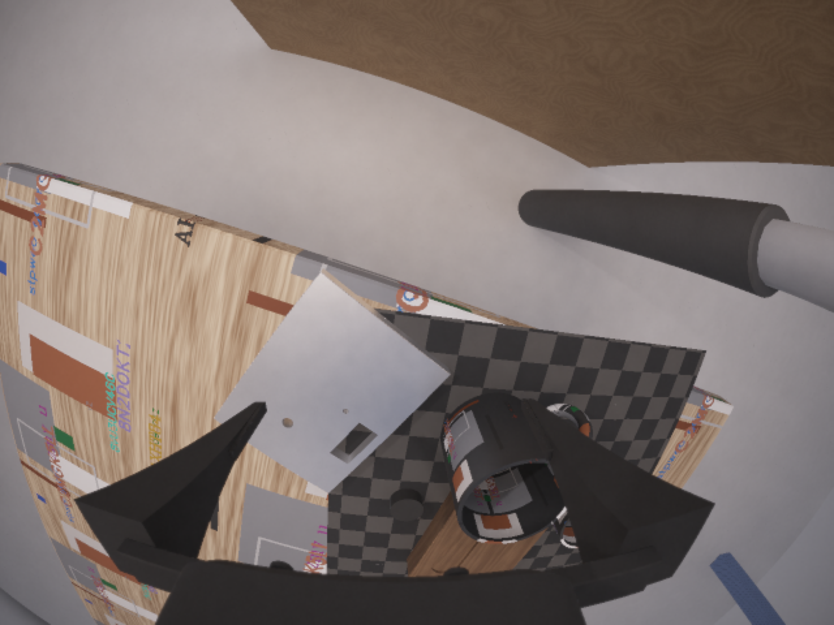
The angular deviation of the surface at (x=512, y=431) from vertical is 0°.
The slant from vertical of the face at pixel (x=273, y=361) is 90°.
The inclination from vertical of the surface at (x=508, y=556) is 90°.
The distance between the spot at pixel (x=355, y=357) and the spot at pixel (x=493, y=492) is 6 inches.
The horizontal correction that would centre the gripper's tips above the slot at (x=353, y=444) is 4 inches.
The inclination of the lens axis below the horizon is 72°.
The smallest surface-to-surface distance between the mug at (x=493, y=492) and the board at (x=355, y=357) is 1 inch.
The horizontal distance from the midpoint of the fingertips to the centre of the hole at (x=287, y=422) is 4 inches.
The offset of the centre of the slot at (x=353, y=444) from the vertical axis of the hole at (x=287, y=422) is 2 inches.
